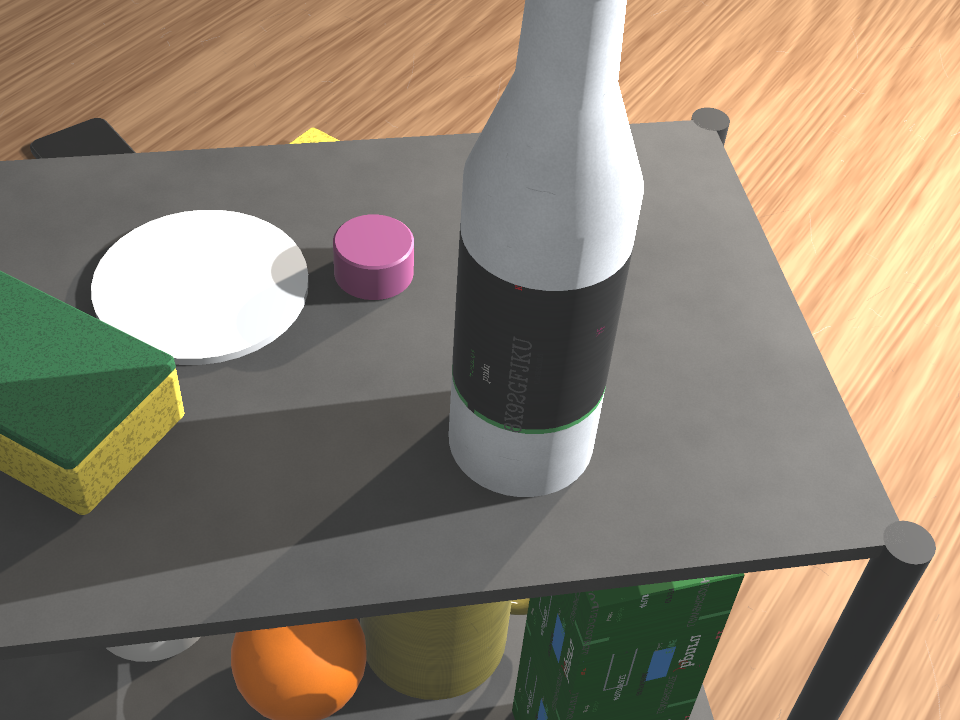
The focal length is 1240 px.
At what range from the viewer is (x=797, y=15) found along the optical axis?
130.4cm

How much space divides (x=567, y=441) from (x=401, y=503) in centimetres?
7.1

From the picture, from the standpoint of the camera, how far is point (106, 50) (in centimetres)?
119.5

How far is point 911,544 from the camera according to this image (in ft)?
1.602

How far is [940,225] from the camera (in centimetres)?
108.8

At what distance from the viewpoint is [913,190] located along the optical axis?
1.119 m

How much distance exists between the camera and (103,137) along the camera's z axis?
1.094 m

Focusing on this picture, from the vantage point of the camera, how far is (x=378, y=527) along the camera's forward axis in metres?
0.480

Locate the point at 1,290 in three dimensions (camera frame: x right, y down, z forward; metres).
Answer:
(-0.194, -0.028, 0.505)

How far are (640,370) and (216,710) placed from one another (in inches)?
14.28

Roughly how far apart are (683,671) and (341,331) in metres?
0.242

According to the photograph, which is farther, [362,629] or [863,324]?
[863,324]

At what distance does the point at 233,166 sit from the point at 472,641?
0.976 feet

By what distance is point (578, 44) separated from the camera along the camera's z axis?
35.6 cm

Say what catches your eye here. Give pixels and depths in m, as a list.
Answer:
- cylinder (373,257): 0.551 m

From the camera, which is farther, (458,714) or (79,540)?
(458,714)

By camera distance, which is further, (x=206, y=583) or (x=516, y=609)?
(x=516, y=609)

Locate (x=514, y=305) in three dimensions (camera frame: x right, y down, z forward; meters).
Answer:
(0.012, -0.018, 0.416)
